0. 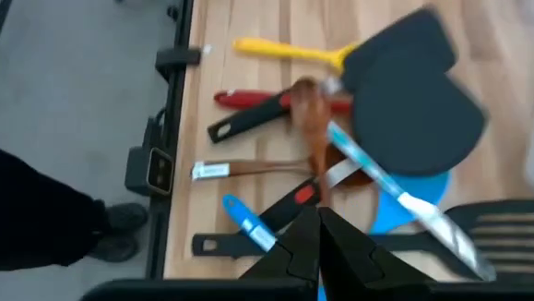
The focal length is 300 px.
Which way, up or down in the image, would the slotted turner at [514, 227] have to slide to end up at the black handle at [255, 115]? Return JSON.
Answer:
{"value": "up"}
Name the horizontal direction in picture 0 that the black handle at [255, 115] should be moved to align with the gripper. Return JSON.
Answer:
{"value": "right"}
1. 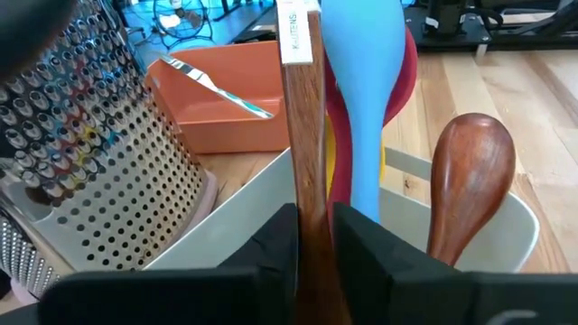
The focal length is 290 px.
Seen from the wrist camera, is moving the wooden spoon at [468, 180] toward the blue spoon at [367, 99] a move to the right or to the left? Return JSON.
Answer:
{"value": "left"}
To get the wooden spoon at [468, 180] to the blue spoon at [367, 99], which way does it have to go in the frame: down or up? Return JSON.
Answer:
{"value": "up"}
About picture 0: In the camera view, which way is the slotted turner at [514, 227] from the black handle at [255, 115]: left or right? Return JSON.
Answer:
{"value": "right"}
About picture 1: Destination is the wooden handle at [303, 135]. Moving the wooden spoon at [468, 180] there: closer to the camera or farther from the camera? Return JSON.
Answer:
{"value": "closer"}
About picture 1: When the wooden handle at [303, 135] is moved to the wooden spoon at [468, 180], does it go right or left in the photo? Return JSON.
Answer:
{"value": "right"}
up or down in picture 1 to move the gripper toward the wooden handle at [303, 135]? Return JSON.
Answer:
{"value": "up"}
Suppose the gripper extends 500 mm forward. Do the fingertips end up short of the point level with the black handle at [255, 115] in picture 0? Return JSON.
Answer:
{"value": false}
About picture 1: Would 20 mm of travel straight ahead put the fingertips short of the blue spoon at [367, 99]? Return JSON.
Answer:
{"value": true}
